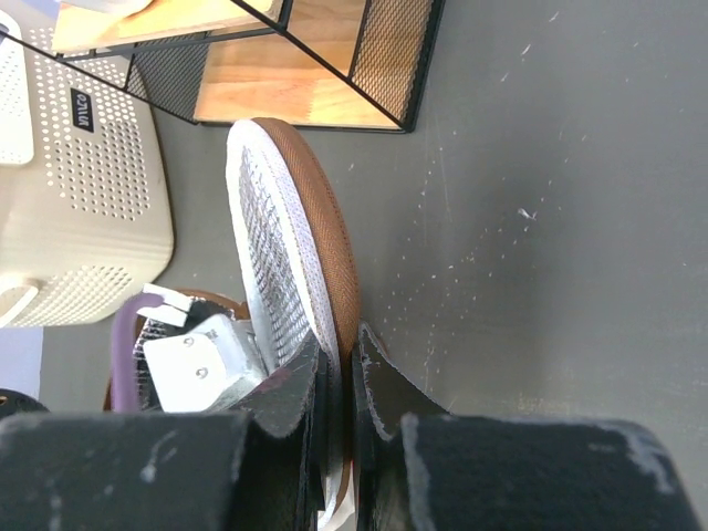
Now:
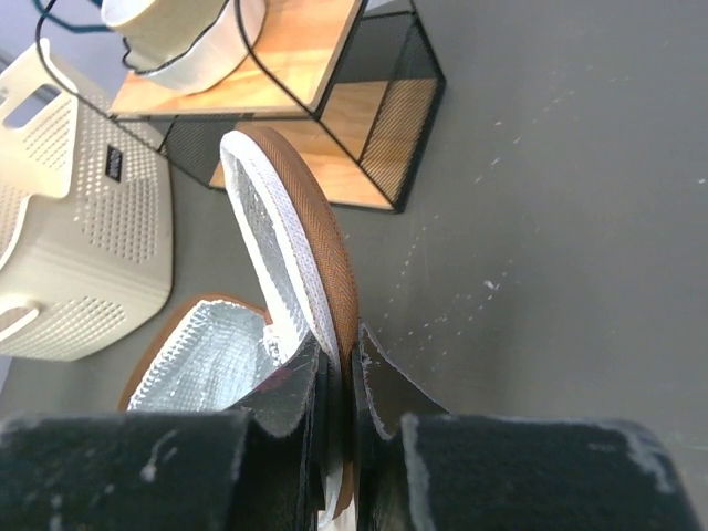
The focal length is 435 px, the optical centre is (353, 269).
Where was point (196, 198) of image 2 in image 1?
[183, 136]
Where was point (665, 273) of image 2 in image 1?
out of view
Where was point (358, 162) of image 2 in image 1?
[349, 78]
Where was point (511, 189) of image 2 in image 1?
[548, 87]
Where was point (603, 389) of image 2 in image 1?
[670, 335]
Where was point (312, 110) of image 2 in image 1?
[273, 19]
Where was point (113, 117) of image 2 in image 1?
[59, 58]
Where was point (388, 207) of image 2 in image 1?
[395, 127]
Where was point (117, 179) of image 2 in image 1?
[90, 128]
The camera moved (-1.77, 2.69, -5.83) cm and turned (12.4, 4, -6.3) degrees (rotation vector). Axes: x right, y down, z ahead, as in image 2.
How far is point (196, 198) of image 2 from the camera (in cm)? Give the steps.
Match in image 1: (183, 136)
Lens distortion: small
Without the rotation = (183, 136) rotated by (-12.4, -4, 6.3) degrees = (166, 213)
Parallax in x = 166 − 196 = -30 px
Pixels from centre = 166 − 353 = -187 px
Depth = (focal length × move right − pixels from centre × move ahead) / parallax = (435 × (-1.77) − (-187) × (-5.83)) / (-30) = (-769.95 − 1090.21) / (-30) = -1860.16 / (-30) = 62.0 cm
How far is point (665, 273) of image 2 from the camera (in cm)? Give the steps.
Match in image 1: out of view, so can't triangulate
Depth by eye ≈ 31.4 cm
